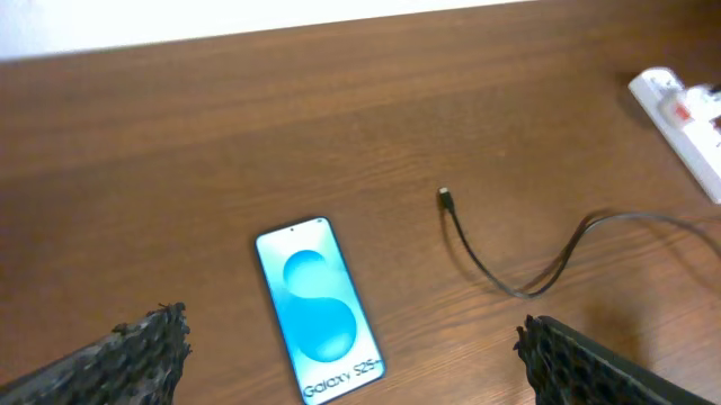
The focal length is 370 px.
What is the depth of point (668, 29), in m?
0.627
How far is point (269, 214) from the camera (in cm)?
36.8
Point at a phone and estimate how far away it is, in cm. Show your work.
Pixel: (331, 347)
Opposite edges: (279, 322), (357, 296)
Apparent size = sqrt((357 - 279)^2 + (322 - 296)^2) = 82 px
True size ≈ 7.3 cm
Depth = focal length * true size / apparent size = 370 * 7.3 / 82 = 32.9 cm
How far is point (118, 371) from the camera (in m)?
0.071
